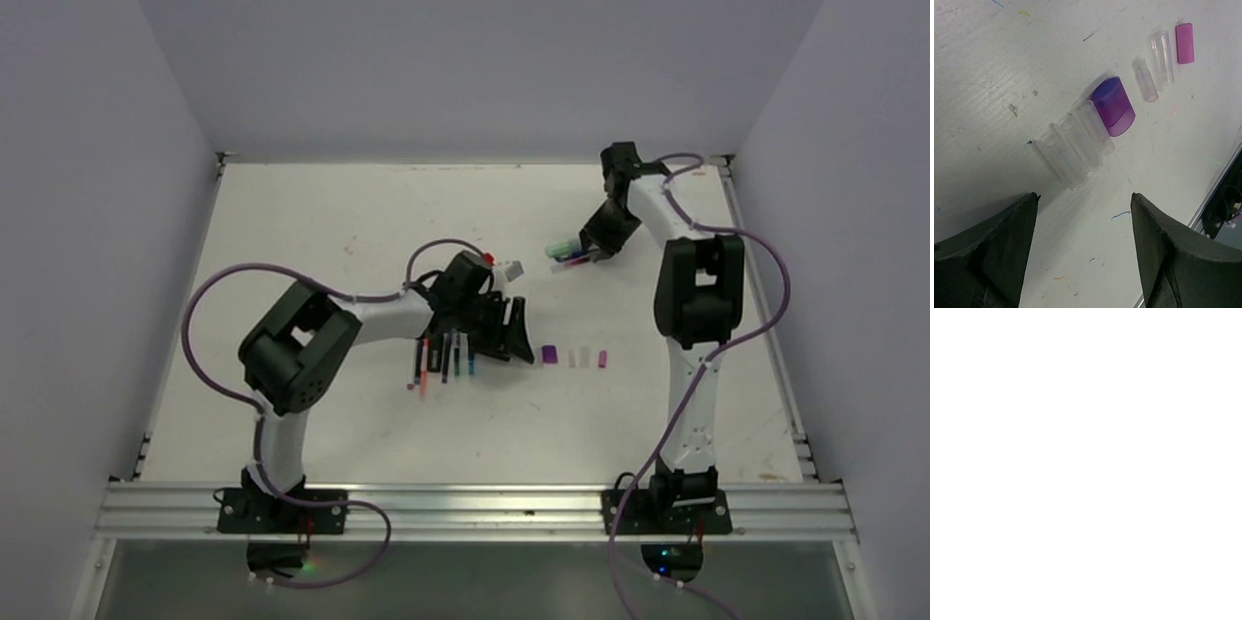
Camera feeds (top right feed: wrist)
Question: What distance separates point 1119,13 from the camera? Reply in plain English.
Answer: Point 1119,13 sits about 15.9 centimeters away.

Question: What distance separates point 1201,61 from the camera? Reply in plain English.
Answer: Point 1201,61 sits about 24.0 centimeters away.

Question: What distance separates the pink cap at pixel 1185,43 from the camera? Reply in plain English.
Answer: The pink cap at pixel 1185,43 sits about 20.3 centimeters away.

Question: What distance separates the purple cap at pixel 1113,106 from the camera? Reply in plain English.
Answer: The purple cap at pixel 1113,106 sits about 15.7 centimeters away.

Question: What distance separates point 1210,17 from the camera? Reply in plain English.
Answer: Point 1210,17 sits about 23.0 centimeters away.

